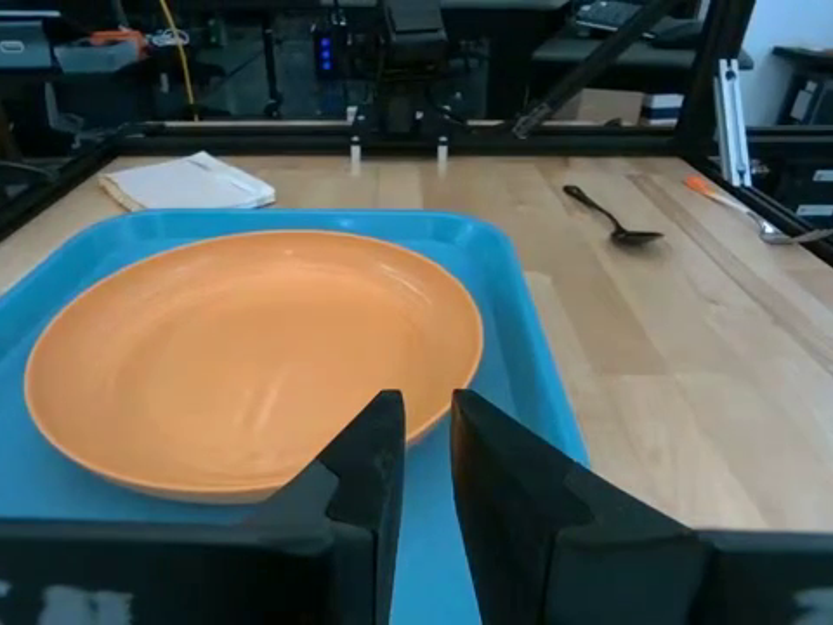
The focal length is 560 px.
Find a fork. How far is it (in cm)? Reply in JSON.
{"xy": [774, 236], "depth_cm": 50.0}
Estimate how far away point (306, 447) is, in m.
0.290
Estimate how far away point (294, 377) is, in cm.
33.7
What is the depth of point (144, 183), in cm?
61.2
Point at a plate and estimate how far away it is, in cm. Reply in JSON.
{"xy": [212, 361], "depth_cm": 35.0}
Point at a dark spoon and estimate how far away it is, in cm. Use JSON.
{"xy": [623, 236], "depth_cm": 49.5}
